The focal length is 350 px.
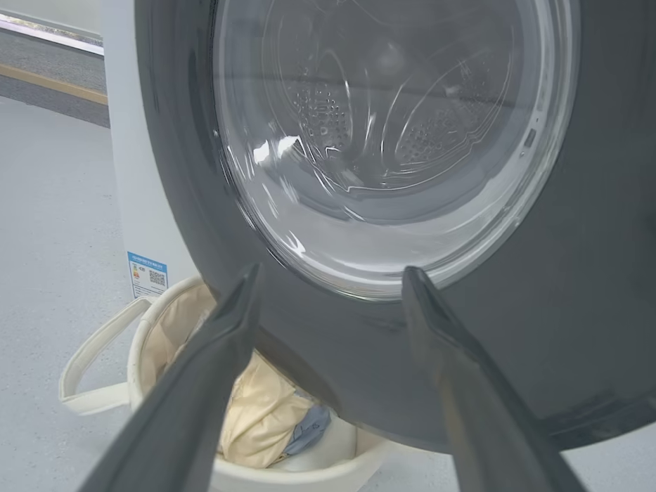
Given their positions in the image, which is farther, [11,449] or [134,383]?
[11,449]

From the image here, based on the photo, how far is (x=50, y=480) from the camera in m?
0.436

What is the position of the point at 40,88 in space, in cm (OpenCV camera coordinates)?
(-98.9, -54.2, 118.3)

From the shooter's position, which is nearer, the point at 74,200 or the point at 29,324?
the point at 29,324

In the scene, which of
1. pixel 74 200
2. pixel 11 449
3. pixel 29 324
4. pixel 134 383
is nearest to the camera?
pixel 134 383

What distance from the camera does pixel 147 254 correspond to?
55.5 centimetres

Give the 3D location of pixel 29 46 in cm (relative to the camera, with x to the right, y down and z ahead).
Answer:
(-101.3, -67.8, 115.0)

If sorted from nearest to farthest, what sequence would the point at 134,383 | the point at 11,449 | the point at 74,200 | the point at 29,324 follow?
the point at 134,383 < the point at 11,449 < the point at 29,324 < the point at 74,200

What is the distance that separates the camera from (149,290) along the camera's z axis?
0.605 meters

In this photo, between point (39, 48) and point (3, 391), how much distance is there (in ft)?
3.933

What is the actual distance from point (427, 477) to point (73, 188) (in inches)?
40.41

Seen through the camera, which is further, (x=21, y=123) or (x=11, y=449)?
(x=21, y=123)

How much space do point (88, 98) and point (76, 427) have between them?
1152mm

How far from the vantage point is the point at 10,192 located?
2.751ft

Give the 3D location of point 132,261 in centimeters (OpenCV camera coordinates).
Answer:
(-31.5, 2.6, 57.2)

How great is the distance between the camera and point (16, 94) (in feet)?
3.905

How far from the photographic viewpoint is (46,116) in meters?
1.185

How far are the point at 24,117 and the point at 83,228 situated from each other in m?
0.683

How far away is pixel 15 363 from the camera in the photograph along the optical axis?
0.536 m

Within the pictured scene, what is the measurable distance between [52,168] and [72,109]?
412mm

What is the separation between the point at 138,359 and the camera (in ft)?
1.187

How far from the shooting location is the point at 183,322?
1.524 feet

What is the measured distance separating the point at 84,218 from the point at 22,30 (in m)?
0.870
